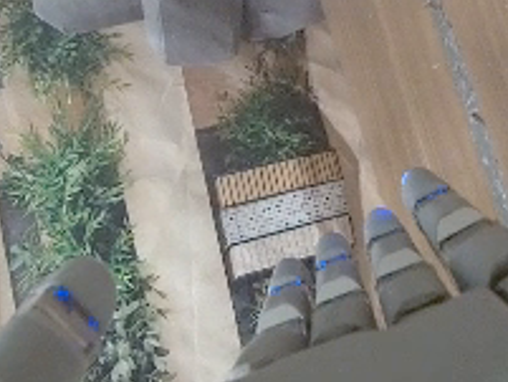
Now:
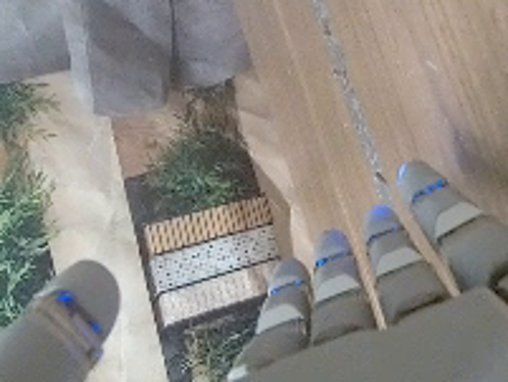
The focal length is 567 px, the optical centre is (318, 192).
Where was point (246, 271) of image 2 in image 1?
[316, 226]
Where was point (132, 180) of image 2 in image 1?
[203, 132]
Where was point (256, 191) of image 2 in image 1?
[326, 145]
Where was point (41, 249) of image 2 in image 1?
[116, 198]
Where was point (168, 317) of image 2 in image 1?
[238, 269]
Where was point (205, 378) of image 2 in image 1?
hidden
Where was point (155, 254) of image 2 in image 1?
[226, 206]
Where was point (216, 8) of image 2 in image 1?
out of view
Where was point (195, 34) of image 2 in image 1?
out of view
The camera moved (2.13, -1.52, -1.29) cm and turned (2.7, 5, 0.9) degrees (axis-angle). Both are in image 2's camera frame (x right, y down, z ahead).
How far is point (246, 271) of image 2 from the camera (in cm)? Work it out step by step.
Match in image 1: (316, 226)
Lens distortion: small, but non-square pixels can throw off triangulation
Depth by eye ≈ 54.4 cm
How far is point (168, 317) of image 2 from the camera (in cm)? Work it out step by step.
Match in image 1: (238, 269)
Lens distortion: small, but non-square pixels can throw off triangulation
Depth by eye ≈ 52.2 cm
